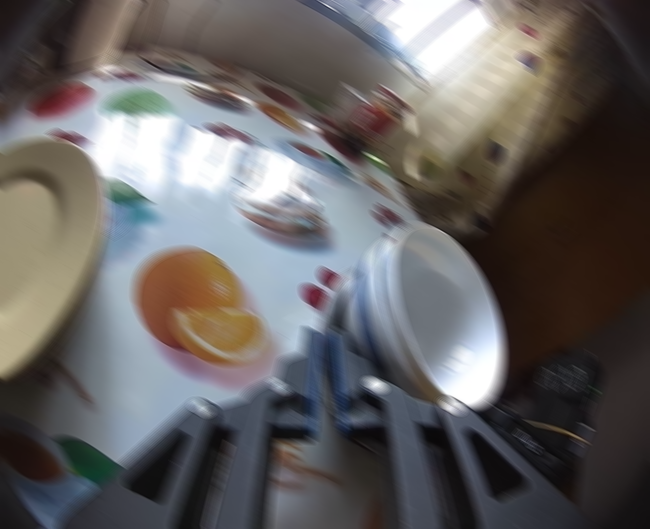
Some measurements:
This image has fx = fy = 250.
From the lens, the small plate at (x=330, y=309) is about 130 millimeters away.
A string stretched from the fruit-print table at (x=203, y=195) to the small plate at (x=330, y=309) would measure 127 millimeters.
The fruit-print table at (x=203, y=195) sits 166 millimeters from the camera.
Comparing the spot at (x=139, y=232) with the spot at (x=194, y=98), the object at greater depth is the spot at (x=194, y=98).
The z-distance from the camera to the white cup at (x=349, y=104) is 401 millimeters.
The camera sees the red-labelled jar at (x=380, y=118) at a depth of 358 millimeters.
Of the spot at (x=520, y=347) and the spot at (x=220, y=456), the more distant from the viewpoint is the spot at (x=520, y=347).
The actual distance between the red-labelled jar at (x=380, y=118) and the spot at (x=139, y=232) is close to 395 millimeters.
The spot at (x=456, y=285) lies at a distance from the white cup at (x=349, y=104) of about 413 millimeters.
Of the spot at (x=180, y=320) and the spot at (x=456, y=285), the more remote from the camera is the spot at (x=456, y=285).
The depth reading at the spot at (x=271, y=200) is 209 millimeters.
